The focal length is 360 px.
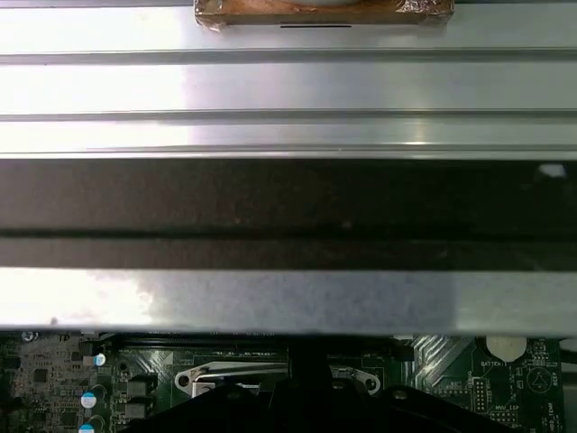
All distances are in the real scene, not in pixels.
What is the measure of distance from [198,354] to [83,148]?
0.483 feet

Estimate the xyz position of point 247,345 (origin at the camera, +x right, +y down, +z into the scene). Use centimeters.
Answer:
(-2.0, 6.4, 18.1)

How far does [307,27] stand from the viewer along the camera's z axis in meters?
0.222

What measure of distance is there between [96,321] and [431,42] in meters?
0.245

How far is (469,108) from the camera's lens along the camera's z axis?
219 mm

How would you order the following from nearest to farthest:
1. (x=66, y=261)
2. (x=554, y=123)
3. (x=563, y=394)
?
(x=66, y=261) < (x=563, y=394) < (x=554, y=123)

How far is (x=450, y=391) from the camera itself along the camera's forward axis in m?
0.178

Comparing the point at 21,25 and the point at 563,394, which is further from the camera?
the point at 21,25

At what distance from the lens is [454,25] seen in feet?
0.724

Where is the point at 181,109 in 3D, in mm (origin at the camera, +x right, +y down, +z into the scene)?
(-66, -69, 223)

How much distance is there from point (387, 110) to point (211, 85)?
0.110 m

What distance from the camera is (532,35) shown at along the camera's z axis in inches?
8.62

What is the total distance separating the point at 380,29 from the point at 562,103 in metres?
0.120

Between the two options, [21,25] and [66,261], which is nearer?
[66,261]

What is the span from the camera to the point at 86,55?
0.735ft

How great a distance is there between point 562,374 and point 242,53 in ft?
0.826

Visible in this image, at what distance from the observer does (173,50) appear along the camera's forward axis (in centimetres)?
22.3

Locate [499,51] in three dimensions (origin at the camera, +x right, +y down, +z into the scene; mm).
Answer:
(132, -105, 220)

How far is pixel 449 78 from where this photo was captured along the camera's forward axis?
0.220m

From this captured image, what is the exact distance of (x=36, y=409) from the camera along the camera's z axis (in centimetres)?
18.1

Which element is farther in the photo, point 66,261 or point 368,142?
point 368,142

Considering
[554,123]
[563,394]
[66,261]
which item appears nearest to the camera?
[66,261]

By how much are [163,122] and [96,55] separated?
0.061m
